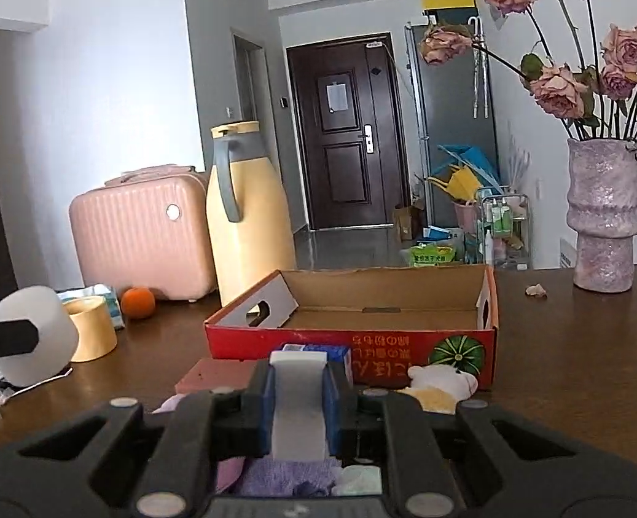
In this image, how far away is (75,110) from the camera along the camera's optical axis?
3029mm

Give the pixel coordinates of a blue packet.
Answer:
[336, 354]

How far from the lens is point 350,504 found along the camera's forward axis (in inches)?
2.23

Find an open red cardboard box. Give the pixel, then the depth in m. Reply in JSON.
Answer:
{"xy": [358, 332], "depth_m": 0.448}

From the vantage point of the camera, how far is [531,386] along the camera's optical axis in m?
0.418

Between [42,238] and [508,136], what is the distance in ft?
12.010

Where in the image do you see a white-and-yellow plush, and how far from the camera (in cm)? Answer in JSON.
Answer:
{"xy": [438, 381], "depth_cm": 37.1}

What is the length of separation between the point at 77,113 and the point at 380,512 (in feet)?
12.097

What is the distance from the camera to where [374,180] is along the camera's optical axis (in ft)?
15.716

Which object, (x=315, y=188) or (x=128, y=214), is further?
(x=315, y=188)

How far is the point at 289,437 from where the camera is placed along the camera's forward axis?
0.413ft

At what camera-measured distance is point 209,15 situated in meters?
3.018

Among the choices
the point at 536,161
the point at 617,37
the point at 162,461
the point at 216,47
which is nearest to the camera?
the point at 162,461

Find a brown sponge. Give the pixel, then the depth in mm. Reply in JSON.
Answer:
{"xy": [217, 373], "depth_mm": 467}

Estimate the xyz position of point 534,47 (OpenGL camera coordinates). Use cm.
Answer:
(88.2, 85.3, -156.3)

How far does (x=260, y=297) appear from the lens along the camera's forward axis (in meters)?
0.632

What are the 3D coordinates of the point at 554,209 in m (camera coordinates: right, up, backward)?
(0.930, 0.194, -1.626)

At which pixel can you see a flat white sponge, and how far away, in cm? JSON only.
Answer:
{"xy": [297, 403], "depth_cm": 12.5}

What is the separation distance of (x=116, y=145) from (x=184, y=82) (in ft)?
2.347

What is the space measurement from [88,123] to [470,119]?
2.777 meters

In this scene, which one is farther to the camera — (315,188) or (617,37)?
(315,188)

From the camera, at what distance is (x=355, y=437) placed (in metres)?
0.091
